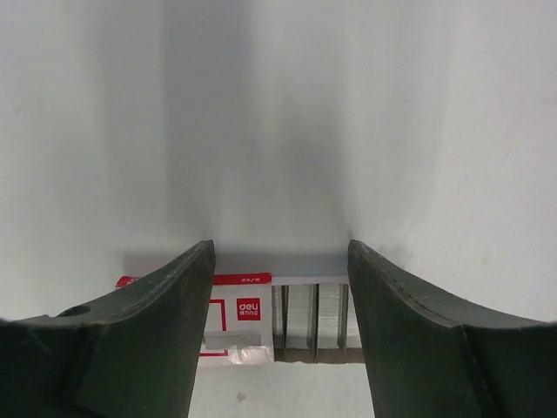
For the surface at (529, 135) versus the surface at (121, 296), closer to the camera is the surface at (121, 296).
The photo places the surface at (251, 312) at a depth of 0.156 meters.
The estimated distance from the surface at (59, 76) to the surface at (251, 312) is 0.134 meters.
